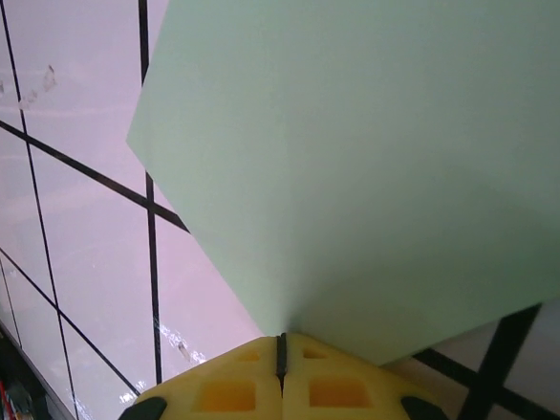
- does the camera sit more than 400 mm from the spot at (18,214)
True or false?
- False.
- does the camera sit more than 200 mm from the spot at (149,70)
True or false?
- False.
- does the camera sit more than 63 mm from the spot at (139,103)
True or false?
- True.
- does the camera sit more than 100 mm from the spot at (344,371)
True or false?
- False.
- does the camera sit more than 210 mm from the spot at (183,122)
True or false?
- False.
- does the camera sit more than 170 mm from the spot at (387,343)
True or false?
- False.
